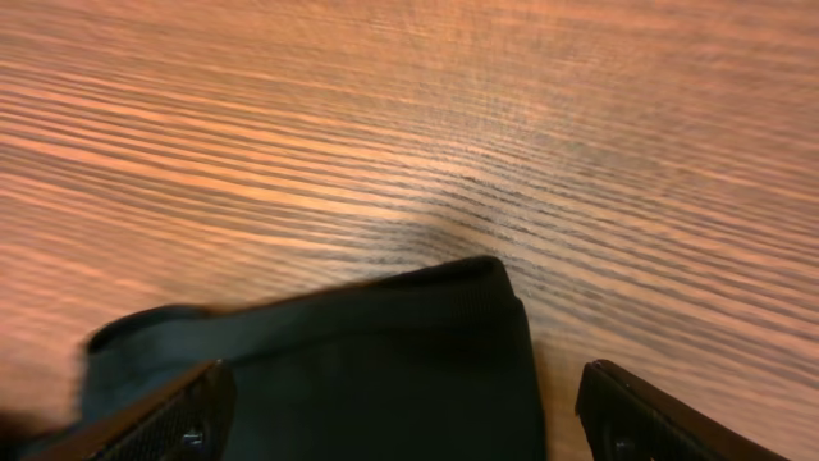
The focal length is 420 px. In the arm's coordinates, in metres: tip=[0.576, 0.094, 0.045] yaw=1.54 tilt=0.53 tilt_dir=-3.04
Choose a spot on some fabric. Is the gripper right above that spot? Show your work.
Fabric: at (381, 366)
Going straight down, the gripper lands at: (416, 345)
Offset right in the picture ≈ -0.011 m
Offset up in the picture ≈ -0.007 m
Picture right, in the arm's axes = (cos(yaw), sin(yaw)) = (cos(1.54), sin(1.54)) = (0.031, 1.000)
Picture up, in the arm's axes = (-sin(yaw), cos(yaw)) = (-1.000, 0.031)
Move = offset right · picture right + offset up · picture up = -0.011 · (0.031, 1.000) + (-0.007) · (-1.000, 0.031) = (0.007, -0.011) m
Goal = tip + move = (0.576, 0.094) + (0.007, -0.011) = (0.583, 0.083) m
Length of the move = √(0.007² + (-0.011)²) = 0.013 m
Lined up (within 0.02 m)? 0.013 < 0.02, so yes
